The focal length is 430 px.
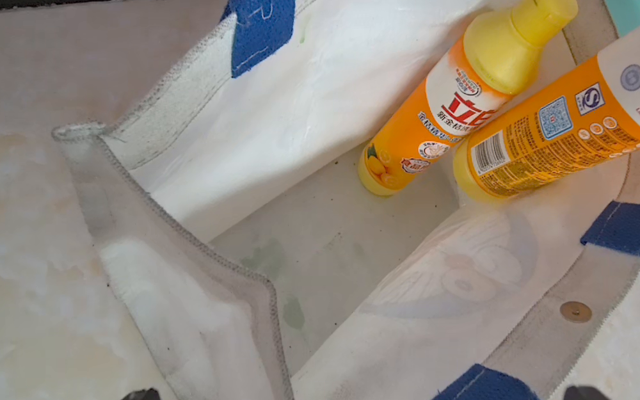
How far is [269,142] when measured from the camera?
1.035 feet

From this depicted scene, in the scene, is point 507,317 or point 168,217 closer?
point 168,217

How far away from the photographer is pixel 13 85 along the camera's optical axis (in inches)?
14.03

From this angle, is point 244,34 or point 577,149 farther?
point 577,149

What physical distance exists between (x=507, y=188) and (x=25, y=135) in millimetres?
364

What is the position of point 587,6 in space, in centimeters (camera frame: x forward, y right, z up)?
(25.3, 17.1, 11.6)

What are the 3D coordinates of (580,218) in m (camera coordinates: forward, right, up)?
(0.257, 0.164, -0.011)

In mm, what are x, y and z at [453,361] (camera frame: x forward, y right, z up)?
(197, 62, -69)

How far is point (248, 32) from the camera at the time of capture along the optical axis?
0.170 meters

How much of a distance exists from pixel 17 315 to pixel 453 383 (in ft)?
0.952

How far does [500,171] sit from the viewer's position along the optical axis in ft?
0.938

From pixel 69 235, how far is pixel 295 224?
0.568 ft

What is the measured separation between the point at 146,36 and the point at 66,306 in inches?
8.93

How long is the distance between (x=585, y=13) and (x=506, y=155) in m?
0.098

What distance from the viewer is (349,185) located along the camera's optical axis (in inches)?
16.64

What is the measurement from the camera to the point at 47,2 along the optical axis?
40.4 centimetres

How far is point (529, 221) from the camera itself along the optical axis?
0.269 m

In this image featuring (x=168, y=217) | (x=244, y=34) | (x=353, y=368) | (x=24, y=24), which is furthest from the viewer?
(x=24, y=24)

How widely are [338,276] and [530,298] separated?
7.79 inches

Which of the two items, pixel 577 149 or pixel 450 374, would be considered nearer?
pixel 450 374

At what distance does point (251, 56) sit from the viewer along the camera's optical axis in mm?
183

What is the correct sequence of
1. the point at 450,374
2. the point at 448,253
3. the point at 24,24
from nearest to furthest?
1. the point at 450,374
2. the point at 448,253
3. the point at 24,24

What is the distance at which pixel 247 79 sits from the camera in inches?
7.92
